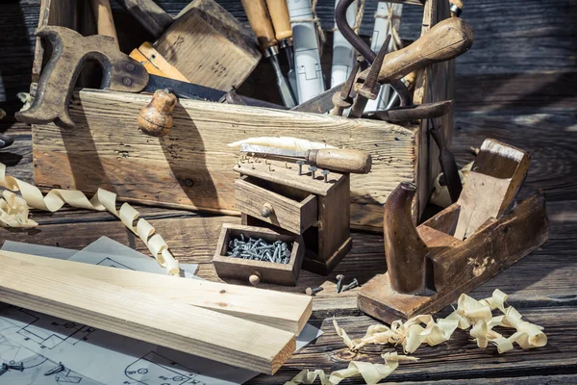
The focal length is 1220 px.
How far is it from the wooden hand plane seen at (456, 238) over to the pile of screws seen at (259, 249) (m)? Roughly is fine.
0.2
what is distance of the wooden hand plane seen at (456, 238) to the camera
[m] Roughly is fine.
1.2
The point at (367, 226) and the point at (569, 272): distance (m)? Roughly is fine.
0.2
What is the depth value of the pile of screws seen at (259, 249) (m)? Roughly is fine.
1.3
